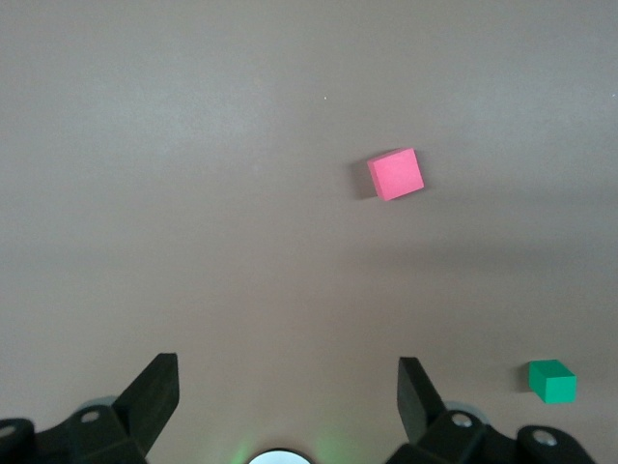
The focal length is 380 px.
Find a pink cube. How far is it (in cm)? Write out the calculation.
Position in the image: (396, 174)
Endpoints: (373, 181), (417, 167)
Size in the image = sqrt((417 - 373)**2 + (181 - 167)**2) = 46 px
Physical size ~ 6.5 cm
Depth = focal length * physical size / size in the image = 380 * 6.5 / 46 = 53.7 cm
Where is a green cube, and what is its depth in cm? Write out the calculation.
Position in the image: (552, 381)
Endpoints: (552, 360), (552, 403)
Size in the image = 403 - 360 = 43 px
Physical size ~ 7.2 cm
Depth = focal length * physical size / size in the image = 380 * 7.2 / 43 = 63.6 cm
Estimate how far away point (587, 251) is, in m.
0.62
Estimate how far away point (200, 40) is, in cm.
55.2
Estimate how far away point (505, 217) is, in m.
0.60
